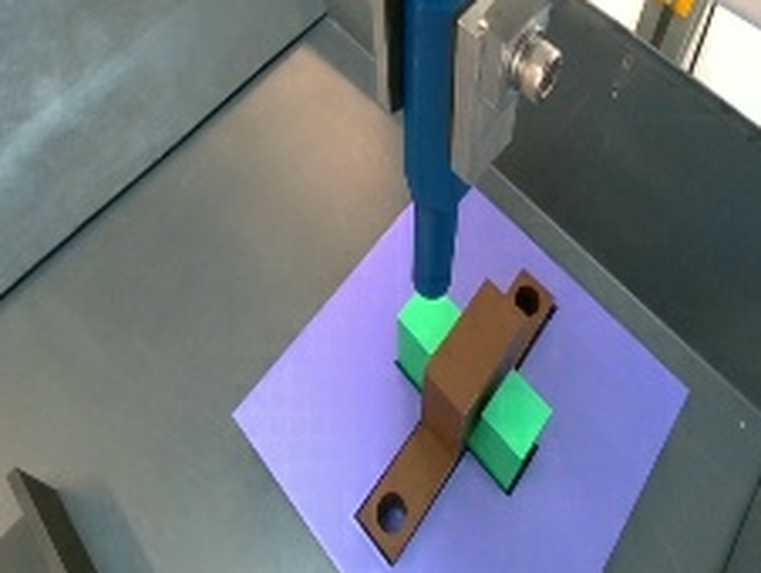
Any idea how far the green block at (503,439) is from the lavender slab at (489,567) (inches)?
About 2.8 inches.
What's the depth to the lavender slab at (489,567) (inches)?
I'd estimate 12.8 inches.
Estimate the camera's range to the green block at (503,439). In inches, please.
About 11.9 inches.
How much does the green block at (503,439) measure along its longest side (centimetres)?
Around 5.4 centimetres long.
